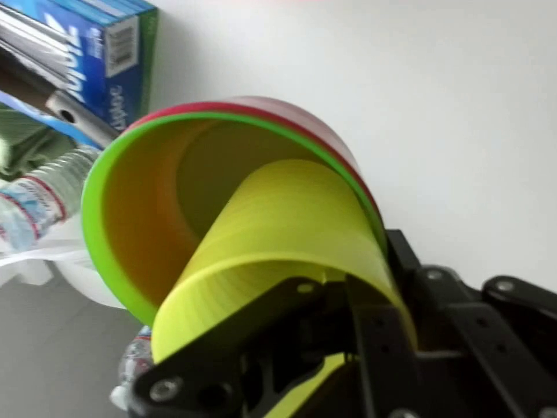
Input: distance the surface at (x=226, y=54) and the surface at (x=136, y=273)
Output: ~0.274 m
Input: Would you say the surface at (x=369, y=38) sits under 0.14 m away from the camera?
Output: no
Input: For the surface at (x=139, y=220) and the surface at (x=373, y=385), whose distance to the camera is larger?
Output: the surface at (x=139, y=220)
Input: nearer the camera? the surface at (x=228, y=389) or the surface at (x=226, y=54)
Output: the surface at (x=228, y=389)
Input: For this photo, is the surface at (x=488, y=103) or the surface at (x=136, y=273) closer to the camera?
Output: the surface at (x=136, y=273)
Input: dist the surface at (x=373, y=385) to the surface at (x=369, y=38)?
Output: ~0.330 m
